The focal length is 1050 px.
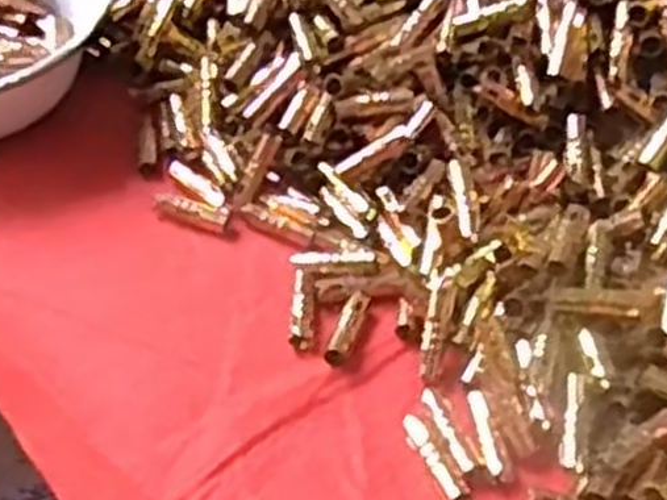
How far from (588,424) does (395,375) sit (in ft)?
0.276

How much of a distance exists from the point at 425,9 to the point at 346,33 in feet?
0.143

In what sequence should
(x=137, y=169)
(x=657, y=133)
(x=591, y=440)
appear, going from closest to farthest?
(x=591, y=440) → (x=657, y=133) → (x=137, y=169)

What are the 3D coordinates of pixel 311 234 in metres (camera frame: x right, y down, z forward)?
(-0.011, -0.008, 0.514)

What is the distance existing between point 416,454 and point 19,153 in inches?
10.79

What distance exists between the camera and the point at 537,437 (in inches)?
17.13

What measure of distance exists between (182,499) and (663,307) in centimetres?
21.7

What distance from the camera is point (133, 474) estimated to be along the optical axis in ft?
1.418

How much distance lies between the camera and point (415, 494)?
0.426 m

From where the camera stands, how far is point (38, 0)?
2.015 ft

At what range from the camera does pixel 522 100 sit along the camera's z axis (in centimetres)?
52.1

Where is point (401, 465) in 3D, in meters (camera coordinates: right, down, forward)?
(0.028, 0.087, 0.436)

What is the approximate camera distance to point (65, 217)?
52.7cm

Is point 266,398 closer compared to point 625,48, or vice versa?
point 266,398

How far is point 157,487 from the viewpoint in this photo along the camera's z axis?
427 millimetres

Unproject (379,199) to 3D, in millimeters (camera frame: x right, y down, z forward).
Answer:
(23, -25, 518)

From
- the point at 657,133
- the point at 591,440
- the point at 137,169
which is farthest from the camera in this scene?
the point at 137,169

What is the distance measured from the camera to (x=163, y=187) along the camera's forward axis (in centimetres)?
54.1

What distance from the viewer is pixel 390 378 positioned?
466 mm

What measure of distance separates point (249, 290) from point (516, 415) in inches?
5.36

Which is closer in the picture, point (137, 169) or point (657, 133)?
point (657, 133)

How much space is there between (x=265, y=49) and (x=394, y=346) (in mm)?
177
